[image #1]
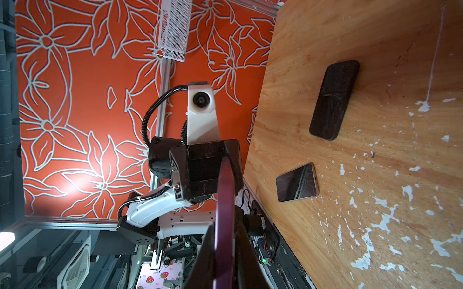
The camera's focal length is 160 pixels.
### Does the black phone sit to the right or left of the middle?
right

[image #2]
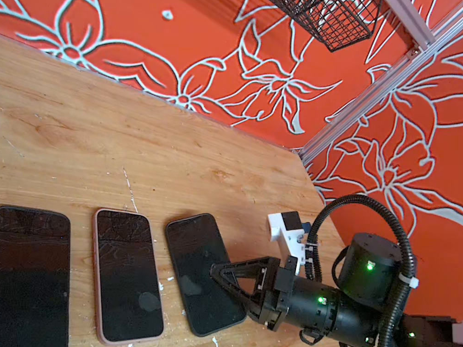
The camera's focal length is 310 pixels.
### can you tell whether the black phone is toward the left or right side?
left

